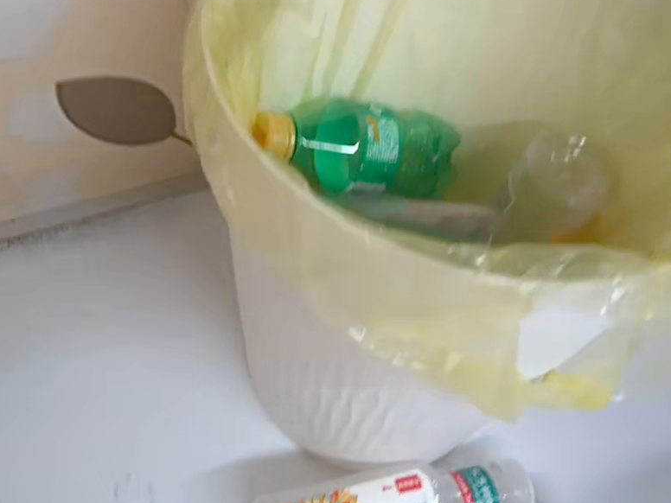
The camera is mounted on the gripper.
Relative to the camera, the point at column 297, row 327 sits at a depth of 30.3 centimeters.
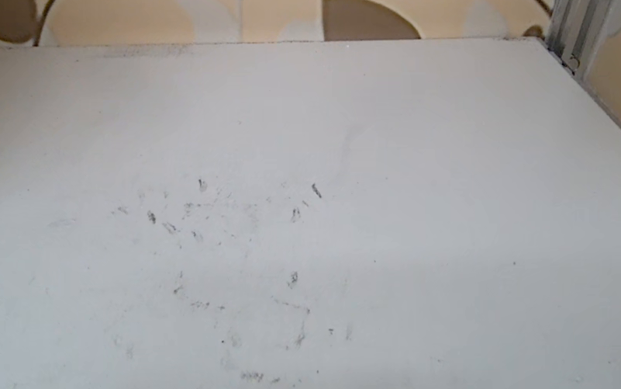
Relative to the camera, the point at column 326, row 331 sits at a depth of 24.7 centimeters.
